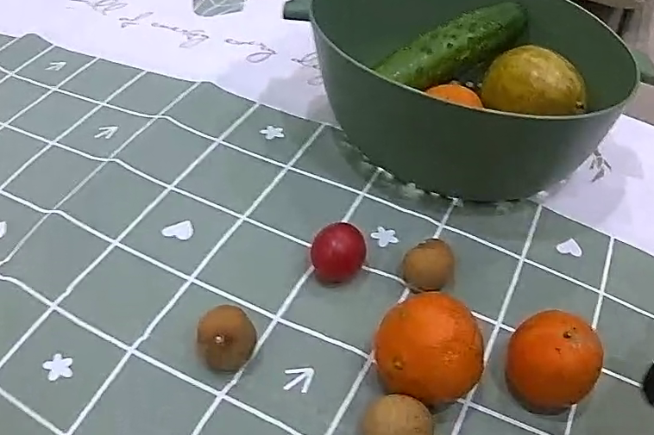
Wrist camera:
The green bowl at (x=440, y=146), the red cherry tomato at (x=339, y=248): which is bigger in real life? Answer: the green bowl
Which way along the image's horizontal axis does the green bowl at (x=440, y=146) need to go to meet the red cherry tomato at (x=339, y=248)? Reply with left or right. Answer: left
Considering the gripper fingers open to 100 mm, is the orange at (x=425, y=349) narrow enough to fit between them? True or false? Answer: true
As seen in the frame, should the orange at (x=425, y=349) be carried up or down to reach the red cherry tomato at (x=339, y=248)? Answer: up
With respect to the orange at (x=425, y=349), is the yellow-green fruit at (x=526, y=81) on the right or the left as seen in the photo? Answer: right
